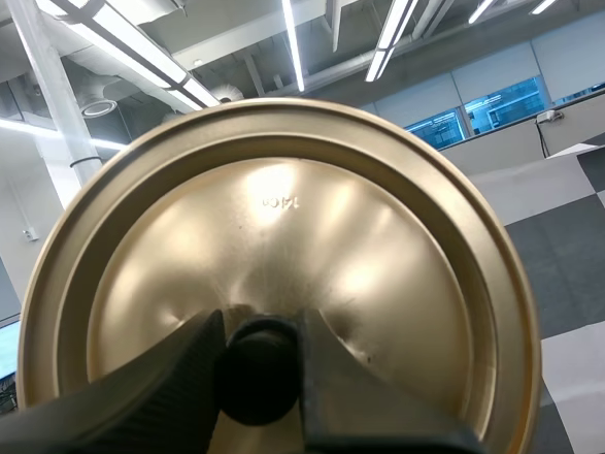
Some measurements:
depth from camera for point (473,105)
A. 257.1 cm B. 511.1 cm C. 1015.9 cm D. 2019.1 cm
B
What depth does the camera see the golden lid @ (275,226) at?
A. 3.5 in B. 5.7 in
B
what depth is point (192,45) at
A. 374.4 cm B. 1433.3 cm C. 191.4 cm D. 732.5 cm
A
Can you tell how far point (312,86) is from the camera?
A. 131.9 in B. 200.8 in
B
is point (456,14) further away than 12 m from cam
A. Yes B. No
B
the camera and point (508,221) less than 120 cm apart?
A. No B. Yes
B
